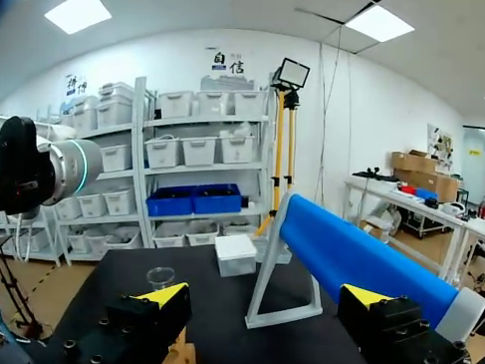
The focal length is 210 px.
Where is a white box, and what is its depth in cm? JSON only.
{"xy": [236, 251], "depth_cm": 56.0}
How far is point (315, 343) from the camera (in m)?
0.33
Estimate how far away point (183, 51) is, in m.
1.72
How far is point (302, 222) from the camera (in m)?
0.27
